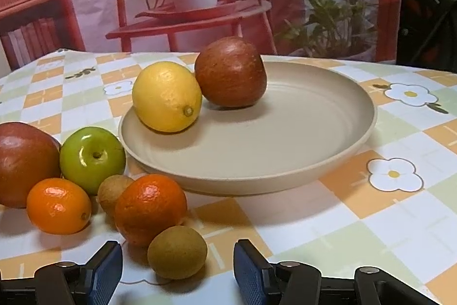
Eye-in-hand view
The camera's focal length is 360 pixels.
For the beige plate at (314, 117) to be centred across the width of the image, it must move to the left.
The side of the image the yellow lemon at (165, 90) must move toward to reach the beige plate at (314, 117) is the right.
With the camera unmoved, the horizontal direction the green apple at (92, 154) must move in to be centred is right.
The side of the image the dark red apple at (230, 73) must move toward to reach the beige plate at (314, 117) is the right.
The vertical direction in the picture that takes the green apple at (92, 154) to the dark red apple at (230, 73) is up.
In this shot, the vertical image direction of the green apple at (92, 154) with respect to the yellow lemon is down.
